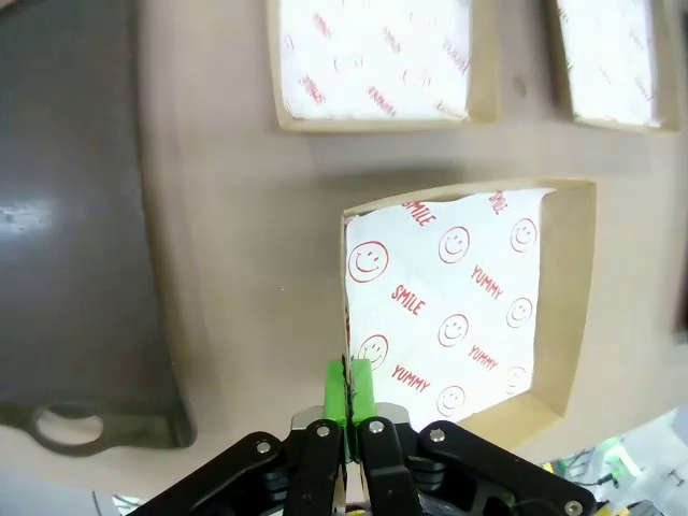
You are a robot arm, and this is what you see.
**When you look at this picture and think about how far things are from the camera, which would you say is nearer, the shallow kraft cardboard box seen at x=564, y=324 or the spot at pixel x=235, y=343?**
the shallow kraft cardboard box seen at x=564, y=324

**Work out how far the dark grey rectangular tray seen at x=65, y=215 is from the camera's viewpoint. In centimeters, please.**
about 23.1 cm

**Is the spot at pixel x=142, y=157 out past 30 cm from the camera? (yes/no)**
no

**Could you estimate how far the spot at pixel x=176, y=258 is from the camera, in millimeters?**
about 251 mm

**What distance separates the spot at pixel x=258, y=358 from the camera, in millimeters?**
about 276 mm

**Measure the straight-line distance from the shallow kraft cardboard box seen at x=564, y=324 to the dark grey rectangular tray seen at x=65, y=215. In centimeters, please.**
about 32.7 cm

